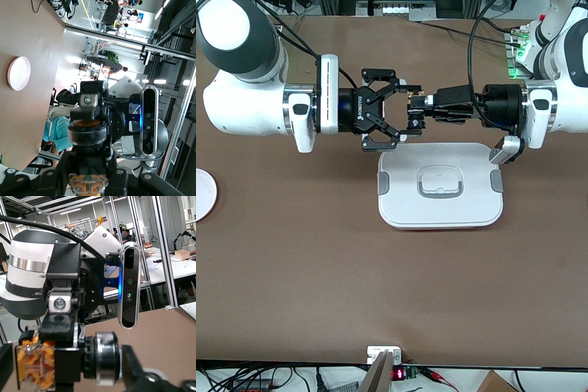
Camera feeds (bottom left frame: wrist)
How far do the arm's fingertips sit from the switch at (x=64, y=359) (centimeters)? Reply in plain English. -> Distance is 2.6 cm.
